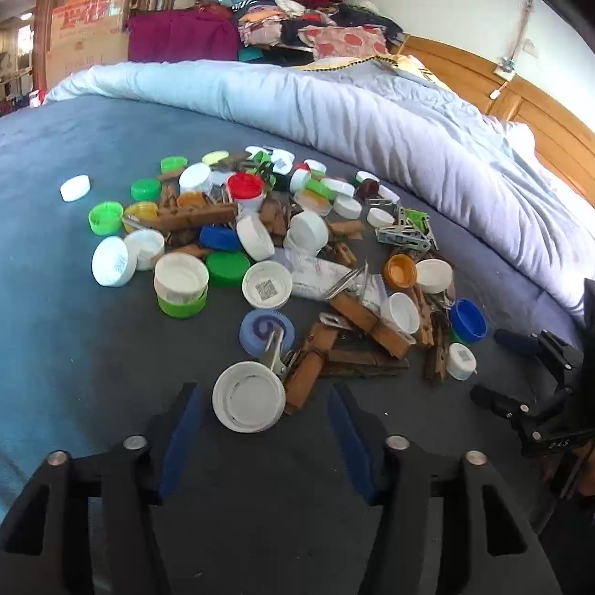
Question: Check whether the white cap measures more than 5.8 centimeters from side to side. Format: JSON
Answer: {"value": false}

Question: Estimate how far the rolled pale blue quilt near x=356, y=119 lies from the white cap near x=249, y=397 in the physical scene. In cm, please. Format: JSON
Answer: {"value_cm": 39.4}

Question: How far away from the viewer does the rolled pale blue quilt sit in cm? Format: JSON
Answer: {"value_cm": 31.3}

